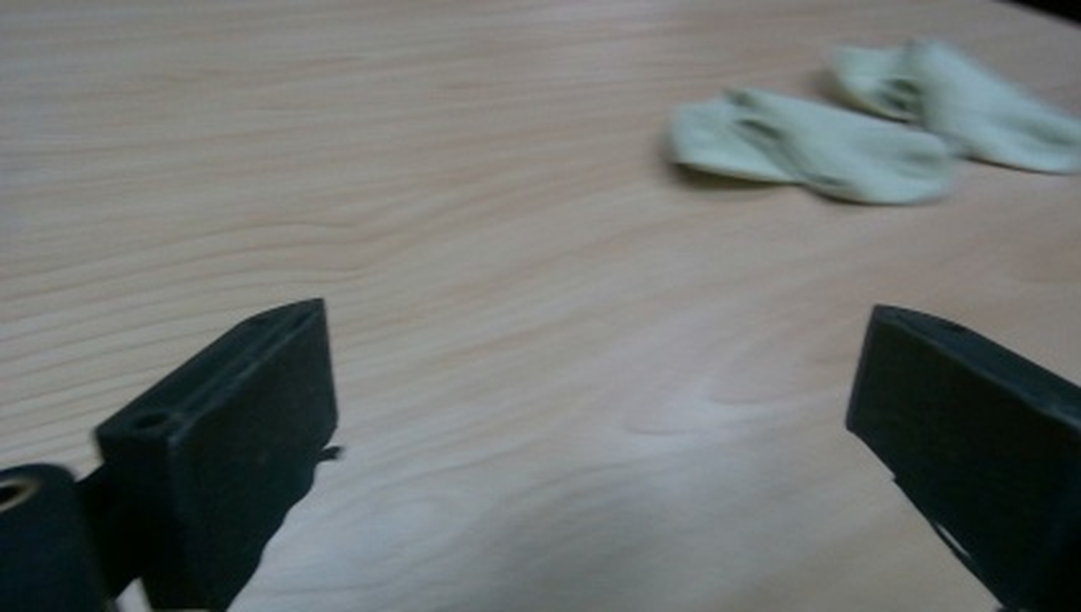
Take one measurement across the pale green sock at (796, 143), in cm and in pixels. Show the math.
Real span ≈ 12.8 cm
Endpoints: (673, 118), (950, 176)
Apparent span = √((950 − 673)² + (176 − 118)²) = 283 px
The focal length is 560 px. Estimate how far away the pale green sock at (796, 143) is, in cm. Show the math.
Distance from the camera = focal length × real span / apparent span = 560 × 12.8 / 283 = 25.3 cm
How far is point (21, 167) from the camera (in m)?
0.228
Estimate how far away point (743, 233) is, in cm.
22.1
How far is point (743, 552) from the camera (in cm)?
13.0
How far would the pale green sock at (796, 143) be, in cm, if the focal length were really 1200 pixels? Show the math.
Distance from the camera = focal length × real span / apparent span = 1200 × 12.8 / 283 = 54.3 cm
